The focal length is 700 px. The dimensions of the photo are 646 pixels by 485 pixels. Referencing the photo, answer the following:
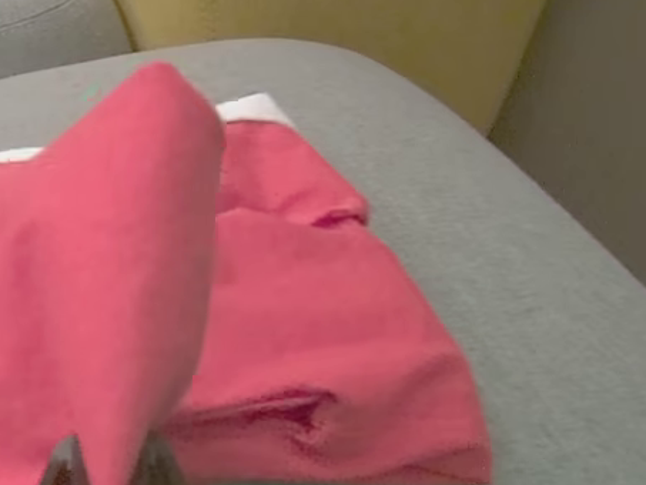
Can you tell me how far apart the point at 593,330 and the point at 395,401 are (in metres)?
0.11

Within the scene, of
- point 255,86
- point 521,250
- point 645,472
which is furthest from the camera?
point 255,86

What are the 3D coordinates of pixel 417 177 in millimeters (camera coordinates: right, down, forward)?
(38, -26, 346)

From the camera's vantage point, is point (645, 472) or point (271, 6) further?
point (271, 6)

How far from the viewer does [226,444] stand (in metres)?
0.18

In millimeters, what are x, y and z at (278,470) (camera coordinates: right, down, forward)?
(-10, 60, 186)

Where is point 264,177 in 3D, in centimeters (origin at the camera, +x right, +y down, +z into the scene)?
(-2.1, -2.3, 27.1)

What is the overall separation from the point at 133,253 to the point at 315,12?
45.9 cm

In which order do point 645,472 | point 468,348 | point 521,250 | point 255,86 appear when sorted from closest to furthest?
point 645,472 < point 468,348 < point 521,250 < point 255,86

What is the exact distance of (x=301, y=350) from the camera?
0.20 metres

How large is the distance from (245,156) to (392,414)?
0.12 meters

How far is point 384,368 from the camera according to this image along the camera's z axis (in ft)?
0.65

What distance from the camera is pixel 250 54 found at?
0.42m

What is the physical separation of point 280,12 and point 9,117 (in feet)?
0.78

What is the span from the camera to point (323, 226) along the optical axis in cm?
26.1

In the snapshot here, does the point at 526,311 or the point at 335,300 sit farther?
the point at 526,311

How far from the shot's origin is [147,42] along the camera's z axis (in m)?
0.55

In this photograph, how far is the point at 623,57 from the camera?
24.65 inches

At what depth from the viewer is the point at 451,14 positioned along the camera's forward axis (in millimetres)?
594

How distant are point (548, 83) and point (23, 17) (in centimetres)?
41.7

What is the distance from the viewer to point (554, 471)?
231mm

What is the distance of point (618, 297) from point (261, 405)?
6.82 inches

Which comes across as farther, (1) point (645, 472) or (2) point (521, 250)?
(2) point (521, 250)
